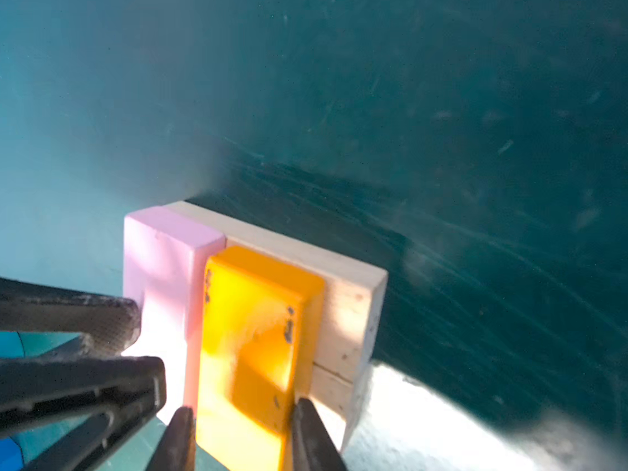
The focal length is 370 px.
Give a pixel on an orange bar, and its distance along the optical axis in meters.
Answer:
[250, 343], 0.091 meters

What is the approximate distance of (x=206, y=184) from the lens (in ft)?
0.402

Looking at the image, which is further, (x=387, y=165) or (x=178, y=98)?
(x=178, y=98)

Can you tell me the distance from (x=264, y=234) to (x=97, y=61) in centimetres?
9.8

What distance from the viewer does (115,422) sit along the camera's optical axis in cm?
9.3

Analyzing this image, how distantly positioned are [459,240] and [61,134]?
0.166m

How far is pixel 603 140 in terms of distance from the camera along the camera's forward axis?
0.081 metres

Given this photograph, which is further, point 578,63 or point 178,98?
point 178,98

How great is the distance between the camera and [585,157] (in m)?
0.083

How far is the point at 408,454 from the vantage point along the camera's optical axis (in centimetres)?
11.4

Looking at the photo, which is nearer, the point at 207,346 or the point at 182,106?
the point at 207,346

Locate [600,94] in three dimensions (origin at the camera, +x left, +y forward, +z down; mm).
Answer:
(-50, 79, -24)

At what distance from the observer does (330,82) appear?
98 mm

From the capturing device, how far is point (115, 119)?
0.135m

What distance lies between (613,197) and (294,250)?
0.214 feet

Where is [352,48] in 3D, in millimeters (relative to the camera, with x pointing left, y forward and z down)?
(-9, 93, -43)

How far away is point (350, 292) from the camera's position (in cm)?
9.4

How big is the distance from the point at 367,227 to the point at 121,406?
77 millimetres
